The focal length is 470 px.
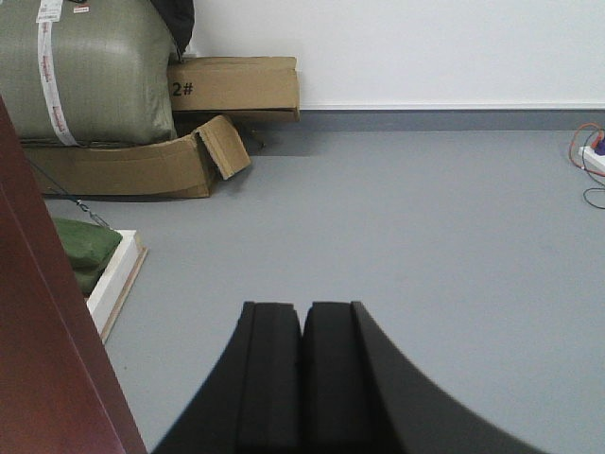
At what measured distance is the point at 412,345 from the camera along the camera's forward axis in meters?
1.23

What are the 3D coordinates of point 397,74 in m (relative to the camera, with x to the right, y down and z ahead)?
(0.421, -0.606, 2.062)

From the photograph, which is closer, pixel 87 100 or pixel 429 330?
pixel 429 330

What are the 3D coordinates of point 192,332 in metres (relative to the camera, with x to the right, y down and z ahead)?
(-0.298, 0.330, 1.279)

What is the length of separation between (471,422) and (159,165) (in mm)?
1681

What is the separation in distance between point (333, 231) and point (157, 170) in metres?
0.66

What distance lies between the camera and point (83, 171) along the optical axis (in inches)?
66.81

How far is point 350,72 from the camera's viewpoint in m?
2.06

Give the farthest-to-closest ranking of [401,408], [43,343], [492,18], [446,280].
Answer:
[492,18]
[446,280]
[43,343]
[401,408]

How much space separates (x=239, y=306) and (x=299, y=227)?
1.501 ft

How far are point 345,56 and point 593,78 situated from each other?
107.8 centimetres

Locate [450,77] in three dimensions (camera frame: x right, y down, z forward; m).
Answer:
(0.652, -0.592, 2.063)

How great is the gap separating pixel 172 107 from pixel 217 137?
23.8cm

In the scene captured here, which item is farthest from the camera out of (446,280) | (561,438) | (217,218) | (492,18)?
(492,18)

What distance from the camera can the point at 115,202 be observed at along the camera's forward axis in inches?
70.61

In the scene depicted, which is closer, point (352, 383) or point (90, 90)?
point (352, 383)

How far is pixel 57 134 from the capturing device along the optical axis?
157.5 centimetres

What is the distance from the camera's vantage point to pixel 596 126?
214.9 centimetres

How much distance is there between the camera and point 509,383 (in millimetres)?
1137

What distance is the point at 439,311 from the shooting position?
4.333 ft

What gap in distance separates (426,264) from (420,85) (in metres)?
0.96

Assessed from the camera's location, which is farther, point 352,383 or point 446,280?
point 446,280

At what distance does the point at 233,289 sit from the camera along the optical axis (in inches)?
55.25
